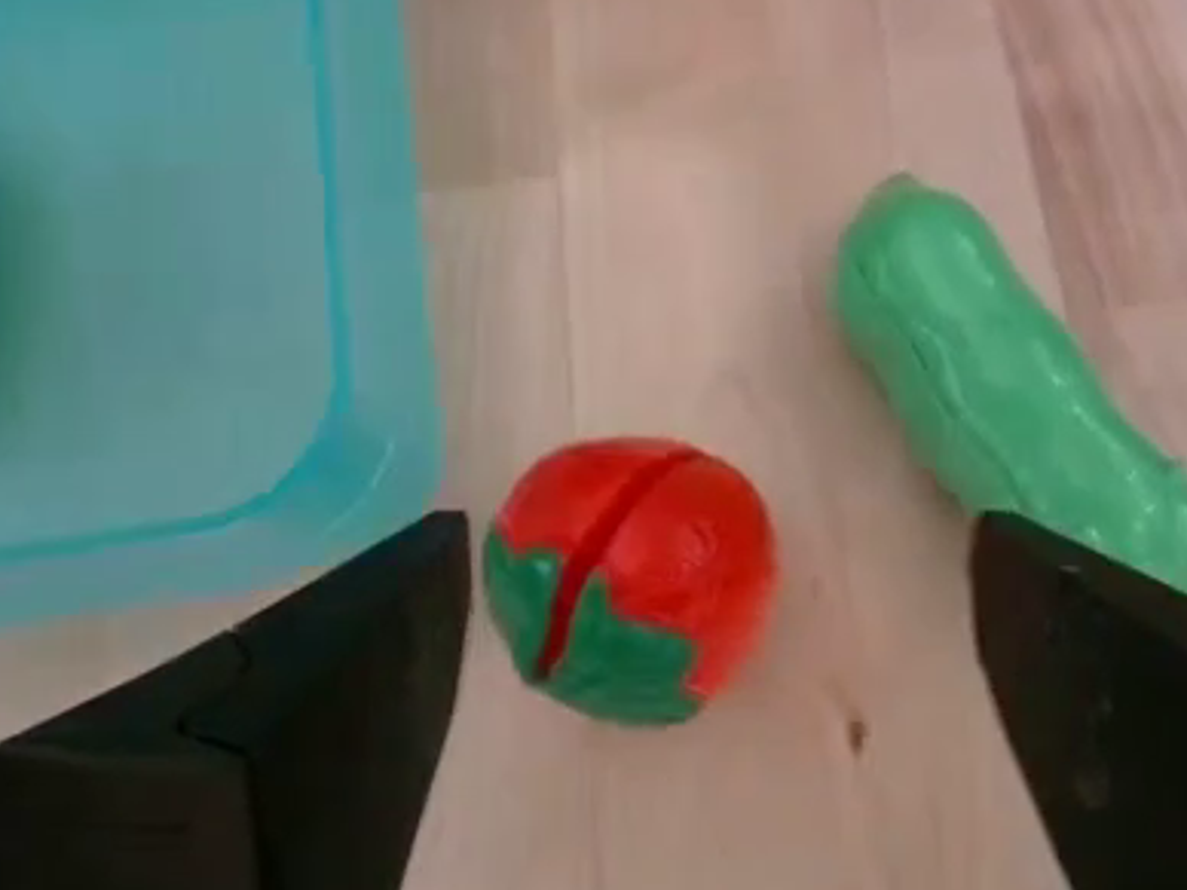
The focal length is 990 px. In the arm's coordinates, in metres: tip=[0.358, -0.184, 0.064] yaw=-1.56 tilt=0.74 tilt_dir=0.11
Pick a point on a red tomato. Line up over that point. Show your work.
Red tomato: at (625, 576)
Where the gripper would land: (722, 615)
Gap right in the picture: about -0.014 m
Gap up in the picture: about 0.005 m
Picture right, in the arm's axes = (cos(yaw), sin(yaw)) = (cos(-1.56), sin(-1.56)) = (0.011, -1.000)
Picture up, in the arm's axes = (-sin(yaw), cos(yaw)) = (1.000, 0.011)
Move = gap right * picture right + gap up * picture up = -0.014 * (0.011, -1.000) + 0.005 * (1.000, 0.011) = (0.005, 0.014) m
New position = tip + move = (0.358, -0.184) + (0.005, 0.014) = (0.363, -0.170) m
Length of the move = sqrt(0.005^2 + 0.014^2) = 0.015 m
Lined up before moving (within 0.02 m)? 0.015 < 0.02, so yes
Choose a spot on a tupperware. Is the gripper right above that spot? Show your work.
Tupperware: at (350, 292)
Where the gripper would land: (722, 615)
Gap right in the picture: about -0.073 m
Gap up in the picture: about 0.071 m
Picture right, in the arm's axes = (cos(yaw), sin(yaw)) = (cos(-1.56), sin(-1.56)) = (0.011, -1.000)
Picture up, in the arm's axes = (-sin(yaw), cos(yaw)) = (1.000, 0.011)
Move = gap right * picture right + gap up * picture up = -0.073 * (0.011, -1.000) + 0.071 * (1.000, 0.011) = (0.070, 0.074) m
New position = tip + move = (0.358, -0.184) + (0.070, 0.074) = (0.428, -0.110) m
Length of the move = sqrt(0.070^2 + 0.074^2) = 0.102 m
Lined up (within 0.02 m)? 0.102 >= 0.02, so no
